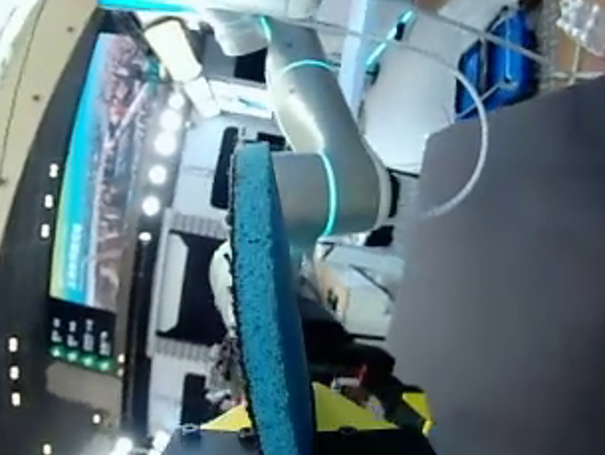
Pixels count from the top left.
Not the pixel distance, the real one: how far is the point at column 70, row 239 from the point at column 50, row 189?
[A] 1.28 metres
[B] 0.84 metres
-> [B]
which one is more distant the point at column 26, row 88 or the point at column 70, row 239
[A] the point at column 70, row 239
[B] the point at column 26, row 88
-> [A]
Which has more distance from the camera: the point at column 50, row 189 or the point at column 44, row 14?
[A] the point at column 44, row 14
[B] the point at column 50, row 189
-> [B]
In this picture, how far from the camera is the point at column 82, row 68?
[A] 2.68 metres
[B] 0.62 metres
[C] 1.29 metres
[D] 5.61 metres
-> [D]
Where along the depth axis is the point at column 30, row 422, counting from the camera?
[A] 2.34 metres
[B] 5.08 metres
-> [B]
